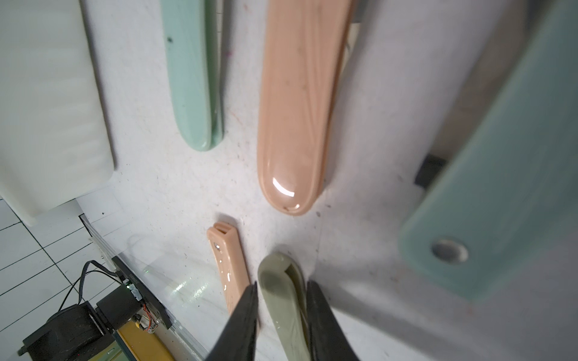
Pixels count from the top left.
Alignment to the olive knife at (275, 274), two components please: lateral and vertical. Roughly is fine. Tell me briefly.
Approximately 0 centimeters to the left and 1 centimeter up.

Depth to the olive knife at (275, 274), please. Roughly is fine. Answer in a sentence.
Its depth is about 9 centimeters.

